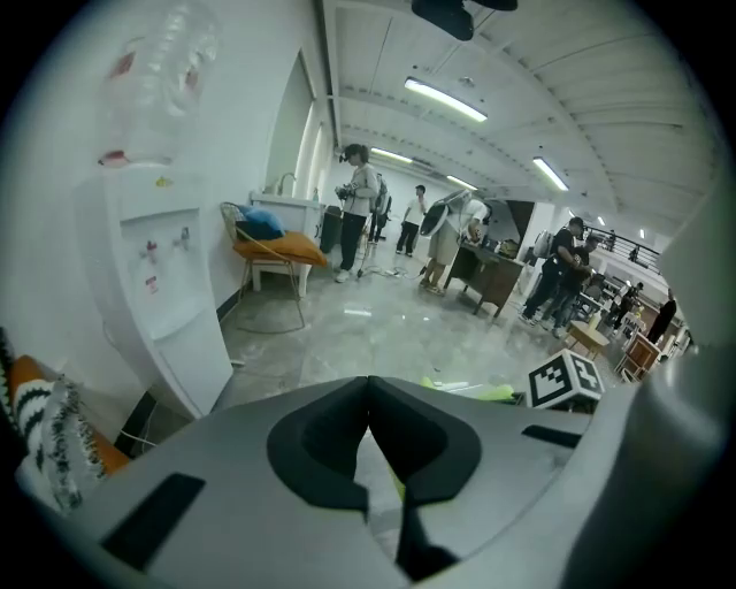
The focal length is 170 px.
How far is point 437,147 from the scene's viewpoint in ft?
11.877

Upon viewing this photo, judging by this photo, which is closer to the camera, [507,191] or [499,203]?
[507,191]

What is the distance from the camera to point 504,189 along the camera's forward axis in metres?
4.367

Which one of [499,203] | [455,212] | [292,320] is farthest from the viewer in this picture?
[499,203]

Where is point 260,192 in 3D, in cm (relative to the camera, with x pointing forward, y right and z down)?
(120.5, -86.7, -81.2)

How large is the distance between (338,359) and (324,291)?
0.879 meters

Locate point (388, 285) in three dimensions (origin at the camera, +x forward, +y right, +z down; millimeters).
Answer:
(2237, 288, -66)

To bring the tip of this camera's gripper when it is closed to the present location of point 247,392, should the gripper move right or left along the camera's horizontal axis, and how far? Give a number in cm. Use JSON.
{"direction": "left", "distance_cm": 55.2}

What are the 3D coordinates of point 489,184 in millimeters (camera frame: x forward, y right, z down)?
(4618, 4149, -3579)

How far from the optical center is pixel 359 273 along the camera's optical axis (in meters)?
2.315

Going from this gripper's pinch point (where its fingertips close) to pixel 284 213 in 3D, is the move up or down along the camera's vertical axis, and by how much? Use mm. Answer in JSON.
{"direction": "up", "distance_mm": 643}

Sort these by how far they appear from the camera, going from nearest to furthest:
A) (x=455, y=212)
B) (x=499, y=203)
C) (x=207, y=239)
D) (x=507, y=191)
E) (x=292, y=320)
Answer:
(x=207, y=239), (x=292, y=320), (x=455, y=212), (x=507, y=191), (x=499, y=203)

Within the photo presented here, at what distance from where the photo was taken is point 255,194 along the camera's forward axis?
42.95 inches

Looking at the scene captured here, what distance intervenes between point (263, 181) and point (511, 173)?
5564 mm

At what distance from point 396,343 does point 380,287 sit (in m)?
1.011

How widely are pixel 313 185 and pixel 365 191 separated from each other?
245.1cm

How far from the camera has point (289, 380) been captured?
2.569 feet

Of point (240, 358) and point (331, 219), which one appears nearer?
point (240, 358)

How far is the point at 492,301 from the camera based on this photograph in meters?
2.002

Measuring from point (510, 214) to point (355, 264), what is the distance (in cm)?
620.9

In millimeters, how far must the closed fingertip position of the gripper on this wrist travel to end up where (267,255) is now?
917

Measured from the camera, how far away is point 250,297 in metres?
1.331

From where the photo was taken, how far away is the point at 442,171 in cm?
464.6

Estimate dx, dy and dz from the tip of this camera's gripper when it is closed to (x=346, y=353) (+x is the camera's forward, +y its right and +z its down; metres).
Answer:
(0.937, -0.126, 0.337)

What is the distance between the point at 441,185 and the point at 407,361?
19.968ft

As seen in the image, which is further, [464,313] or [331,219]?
[331,219]

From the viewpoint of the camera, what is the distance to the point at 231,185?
2.722 ft
